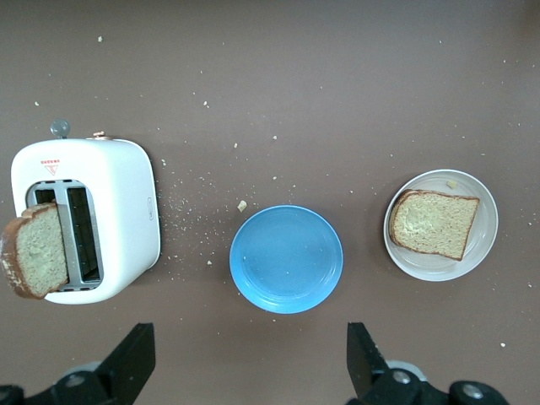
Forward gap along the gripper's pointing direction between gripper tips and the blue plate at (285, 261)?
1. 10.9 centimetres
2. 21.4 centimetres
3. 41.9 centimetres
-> 3
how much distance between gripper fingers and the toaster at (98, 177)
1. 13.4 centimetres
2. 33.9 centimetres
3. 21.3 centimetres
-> 2
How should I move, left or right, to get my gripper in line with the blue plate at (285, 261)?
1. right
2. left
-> 1
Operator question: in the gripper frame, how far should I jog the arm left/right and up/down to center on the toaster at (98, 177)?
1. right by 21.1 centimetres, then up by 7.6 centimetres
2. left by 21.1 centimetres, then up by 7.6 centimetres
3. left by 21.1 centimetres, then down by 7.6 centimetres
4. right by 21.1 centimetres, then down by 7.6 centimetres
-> 2
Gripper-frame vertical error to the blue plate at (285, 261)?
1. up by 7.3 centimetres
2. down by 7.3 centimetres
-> 2
